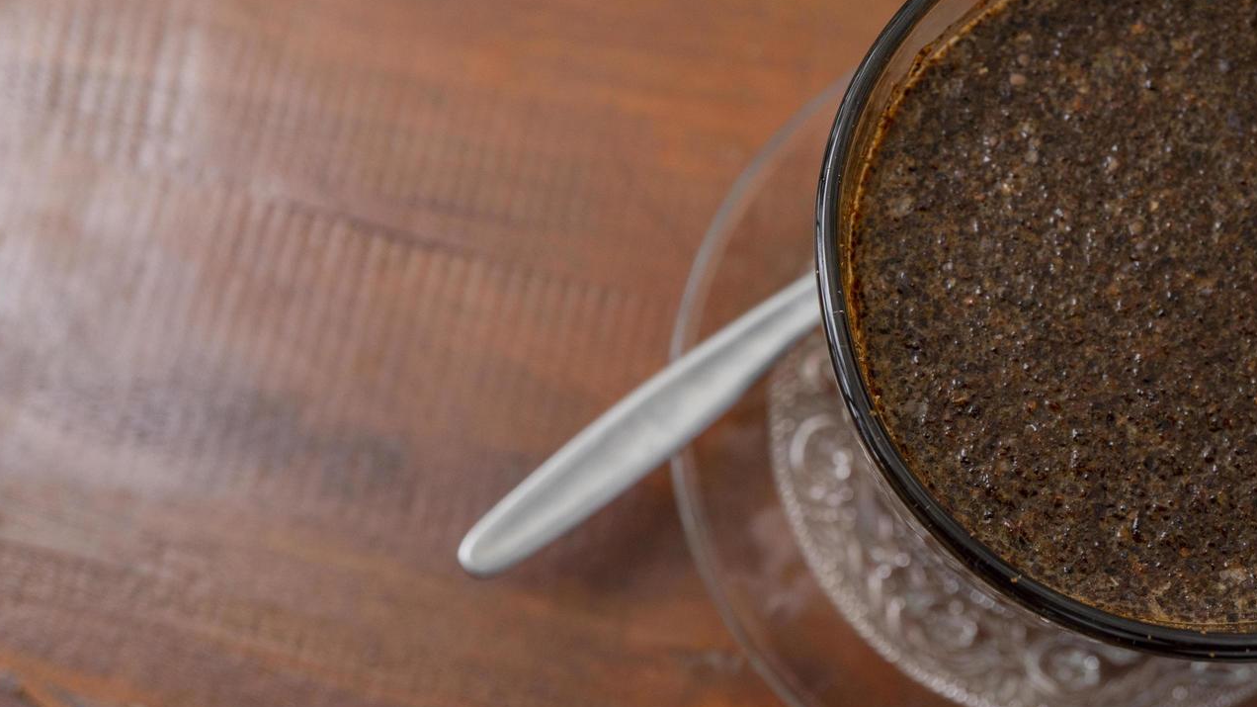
1. Give the depth of the metal spoon relative to the camera.
285 millimetres
